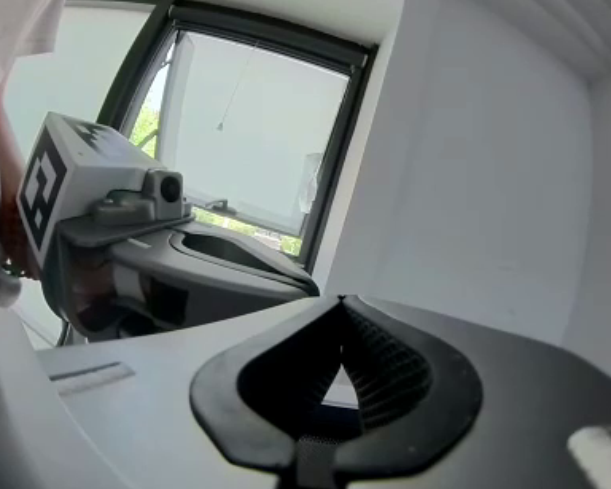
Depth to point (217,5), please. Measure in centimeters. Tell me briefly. The estimated depth of point (217,5) from the camera is 63.1 cm.
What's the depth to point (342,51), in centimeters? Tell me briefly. In this image, the depth of point (342,51) is roughly 65.9 cm.
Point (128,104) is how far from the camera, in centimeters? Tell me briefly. Point (128,104) is at a depth of 71.4 cm.
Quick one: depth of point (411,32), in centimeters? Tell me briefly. The z-distance from the camera to point (411,32) is 43.1 cm.
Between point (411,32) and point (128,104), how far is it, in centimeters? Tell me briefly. The distance from point (128,104) to point (411,32) is 99.7 cm.
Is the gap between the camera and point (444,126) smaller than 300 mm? no
